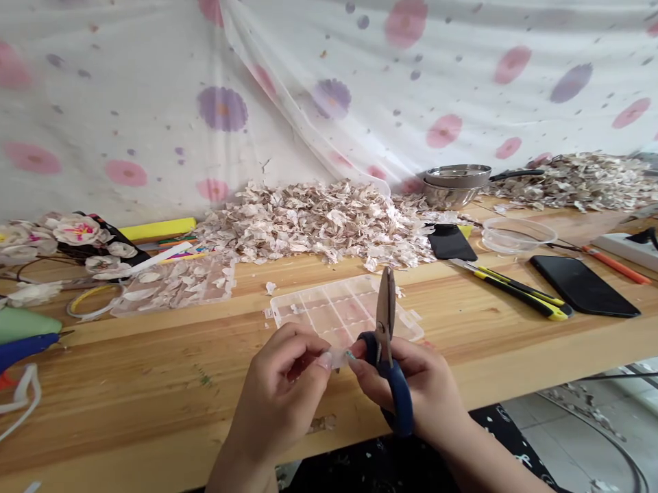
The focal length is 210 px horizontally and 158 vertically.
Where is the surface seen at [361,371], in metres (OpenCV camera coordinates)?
(0.025, 0.128, 0.167)

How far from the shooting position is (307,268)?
0.432 m

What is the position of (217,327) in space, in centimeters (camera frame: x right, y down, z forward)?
(-17.2, 16.6, 32.1)

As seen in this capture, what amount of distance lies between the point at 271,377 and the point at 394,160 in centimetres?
66.1

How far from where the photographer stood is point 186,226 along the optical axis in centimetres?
54.0

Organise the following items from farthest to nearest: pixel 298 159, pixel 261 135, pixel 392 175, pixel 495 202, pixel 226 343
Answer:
pixel 495 202 > pixel 392 175 > pixel 298 159 > pixel 261 135 > pixel 226 343

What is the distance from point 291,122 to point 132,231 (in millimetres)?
534

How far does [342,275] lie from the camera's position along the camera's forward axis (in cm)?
41.2

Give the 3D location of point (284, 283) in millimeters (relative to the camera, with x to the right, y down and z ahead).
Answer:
(-83, 92, 394)

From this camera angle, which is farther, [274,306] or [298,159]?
[298,159]

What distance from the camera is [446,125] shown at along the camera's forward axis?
1.863 ft

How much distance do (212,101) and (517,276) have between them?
715mm

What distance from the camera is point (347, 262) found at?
44.4cm

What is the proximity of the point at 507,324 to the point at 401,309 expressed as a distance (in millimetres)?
147

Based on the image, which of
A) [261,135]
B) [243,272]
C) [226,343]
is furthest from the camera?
[261,135]

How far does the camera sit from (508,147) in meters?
0.669

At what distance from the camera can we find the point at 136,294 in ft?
1.219

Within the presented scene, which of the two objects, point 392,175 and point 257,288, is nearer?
point 257,288

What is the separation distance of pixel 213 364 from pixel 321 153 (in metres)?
0.579

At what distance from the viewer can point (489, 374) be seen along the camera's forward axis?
0.833ft

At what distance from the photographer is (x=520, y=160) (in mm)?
719

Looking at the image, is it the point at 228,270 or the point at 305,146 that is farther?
the point at 305,146

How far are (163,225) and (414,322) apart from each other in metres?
0.640
